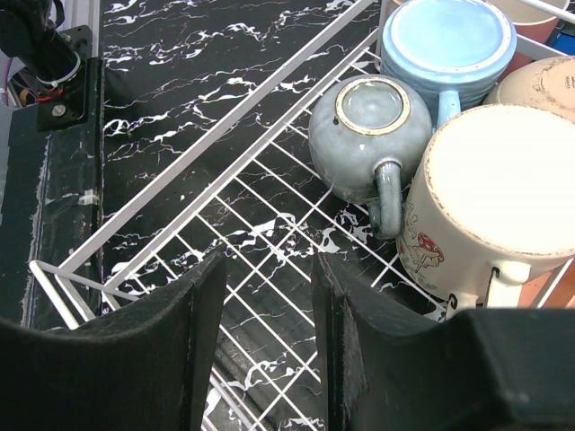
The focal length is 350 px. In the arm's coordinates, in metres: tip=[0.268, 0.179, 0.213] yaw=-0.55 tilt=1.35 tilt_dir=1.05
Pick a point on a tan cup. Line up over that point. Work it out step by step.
Tan cup: pixel (534, 22)
Going straight down, the gripper lands at: (303, 333)
Error right in the picture ≈ 0.219 m
Error up in the picture ≈ 0.238 m
Picture right, in the arm's axes = (cos(yaw), sin(yaw)) = (cos(-0.55), sin(-0.55)) = (0.853, -0.523)
Picture up, in the arm's axes = (-sin(yaw), cos(yaw)) = (0.523, 0.853)
Move = error right × picture right + error up × picture up = 0.219 × (0.853, -0.523) + 0.238 × (0.523, 0.853) = (0.311, 0.088) m
Target = tip + move = (0.268, 0.179) + (0.311, 0.088) = (0.579, 0.267) m
Distance to move = √(0.311² + 0.088²) = 0.323 m
Lined up already (within 0.02 m)? 0.323 ≥ 0.02, so no
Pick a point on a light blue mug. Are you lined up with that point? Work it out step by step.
Light blue mug: pixel (447, 48)
Going straight down, the gripper lands at: (303, 333)
Error right in the picture ≈ 0.128 m
Error up in the picture ≈ 0.187 m
Picture right, in the arm's axes = (cos(yaw), sin(yaw)) = (cos(-0.55), sin(-0.55)) = (0.853, -0.523)
Picture up, in the arm's axes = (-sin(yaw), cos(yaw)) = (0.523, 0.853)
Move = error right × picture right + error up × picture up = 0.128 × (0.853, -0.523) + 0.187 × (0.523, 0.853) = (0.207, 0.093) m
Target = tip + move = (0.268, 0.179) + (0.207, 0.093) = (0.475, 0.272) m
Distance to move = √(0.207² + 0.093²) = 0.227 m
Lined up (within 0.02 m)? 0.227 ≥ 0.02, so no
